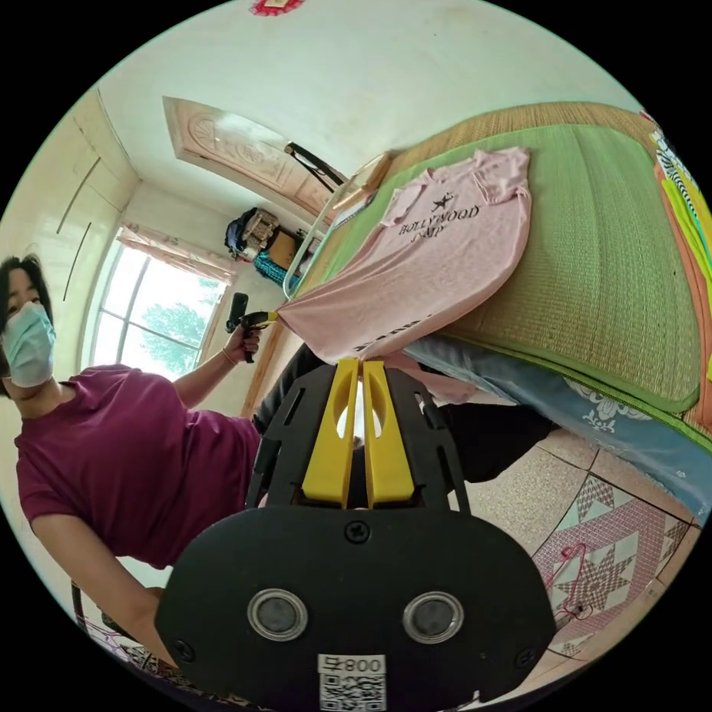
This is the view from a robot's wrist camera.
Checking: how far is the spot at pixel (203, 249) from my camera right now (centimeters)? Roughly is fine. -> 296 centimeters
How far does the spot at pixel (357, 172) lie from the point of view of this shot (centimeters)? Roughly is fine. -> 141 centimeters
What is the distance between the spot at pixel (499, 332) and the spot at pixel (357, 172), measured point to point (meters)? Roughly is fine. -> 1.82 meters
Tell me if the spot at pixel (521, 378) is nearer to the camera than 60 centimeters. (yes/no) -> Yes
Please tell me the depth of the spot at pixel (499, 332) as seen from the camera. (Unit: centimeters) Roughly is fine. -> 35 centimeters
